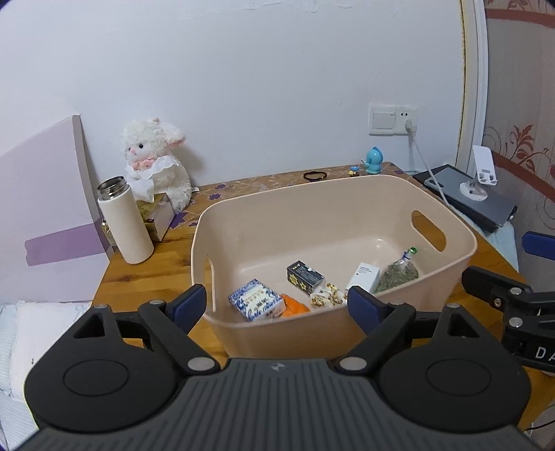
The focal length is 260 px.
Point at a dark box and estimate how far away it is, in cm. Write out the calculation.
Location: (305, 276)
Edge pixels: (297, 288), (311, 268)
Size in pixels = √((311 - 297)² + (288 - 268)²) = 24 px
Actual size ≈ 3.3 cm
Depth = focal length × actual size / size in pixels = 260 × 3.3 / 24 = 35.8 cm
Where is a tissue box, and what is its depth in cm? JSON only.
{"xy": [156, 211], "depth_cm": 46.5}
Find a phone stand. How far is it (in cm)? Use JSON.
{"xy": [479, 194], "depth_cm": 58.1}
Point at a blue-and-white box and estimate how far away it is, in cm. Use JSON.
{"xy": [256, 304], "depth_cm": 29.1}
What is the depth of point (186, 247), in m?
0.45
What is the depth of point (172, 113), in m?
0.55
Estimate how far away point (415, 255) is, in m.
0.34
